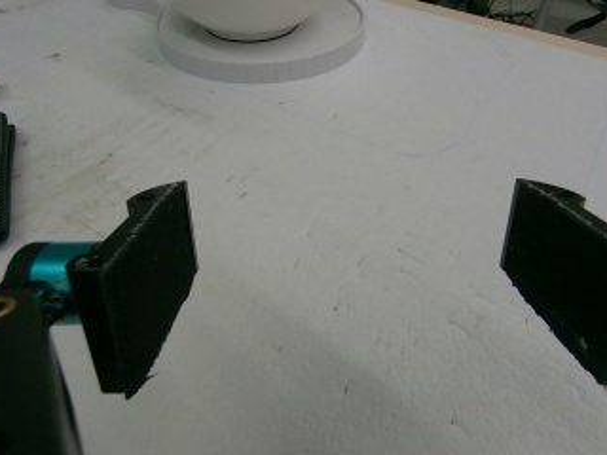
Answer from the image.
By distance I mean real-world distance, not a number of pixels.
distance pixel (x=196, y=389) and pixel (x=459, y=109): 8.8 inches
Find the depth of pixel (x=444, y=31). 13.3 inches
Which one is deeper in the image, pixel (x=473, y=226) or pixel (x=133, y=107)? Pixel (x=133, y=107)
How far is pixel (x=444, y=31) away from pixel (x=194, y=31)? 8.0 inches
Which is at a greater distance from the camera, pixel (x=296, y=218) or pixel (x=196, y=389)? Pixel (x=296, y=218)
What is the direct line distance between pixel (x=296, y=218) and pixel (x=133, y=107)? 5.8 inches
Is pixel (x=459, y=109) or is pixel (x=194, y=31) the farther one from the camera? Pixel (x=194, y=31)
